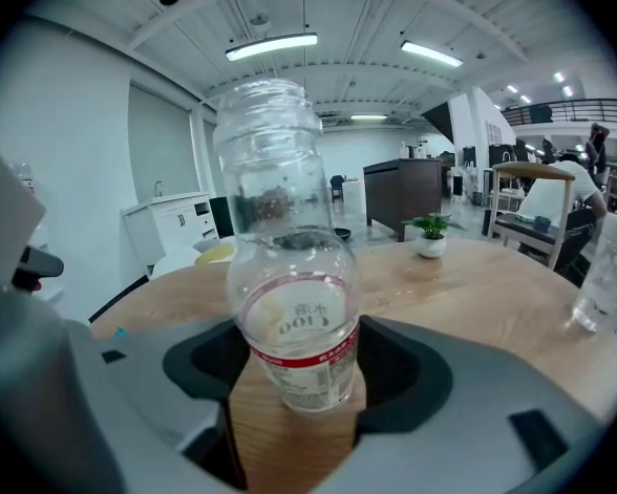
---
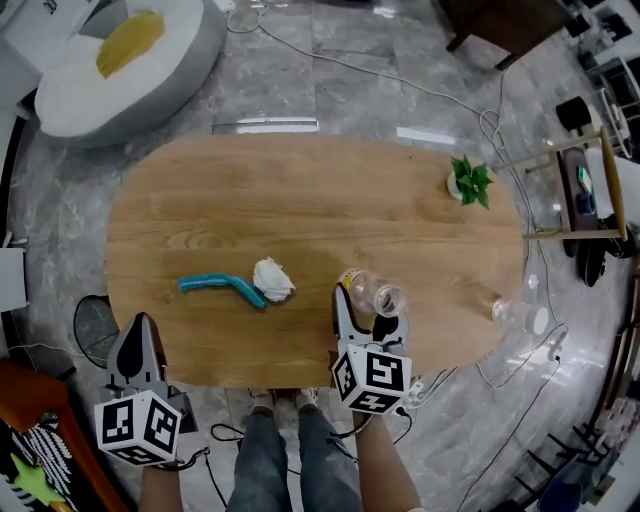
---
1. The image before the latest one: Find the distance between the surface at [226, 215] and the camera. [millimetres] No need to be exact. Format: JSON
{"result_mm": 2404}
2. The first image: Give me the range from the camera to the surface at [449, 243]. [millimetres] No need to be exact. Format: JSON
{"result_mm": 313}
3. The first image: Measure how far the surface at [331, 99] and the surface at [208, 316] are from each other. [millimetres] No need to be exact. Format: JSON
{"result_mm": 5017}
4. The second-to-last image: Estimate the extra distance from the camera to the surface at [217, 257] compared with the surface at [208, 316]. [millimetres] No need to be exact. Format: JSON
{"result_mm": 818}
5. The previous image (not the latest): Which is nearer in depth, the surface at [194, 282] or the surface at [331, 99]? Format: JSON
{"result": "surface at [194, 282]"}
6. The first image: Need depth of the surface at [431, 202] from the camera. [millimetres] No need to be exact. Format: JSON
{"result_mm": 1174}
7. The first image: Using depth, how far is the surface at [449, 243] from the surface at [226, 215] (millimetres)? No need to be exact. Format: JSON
{"result_mm": 2749}
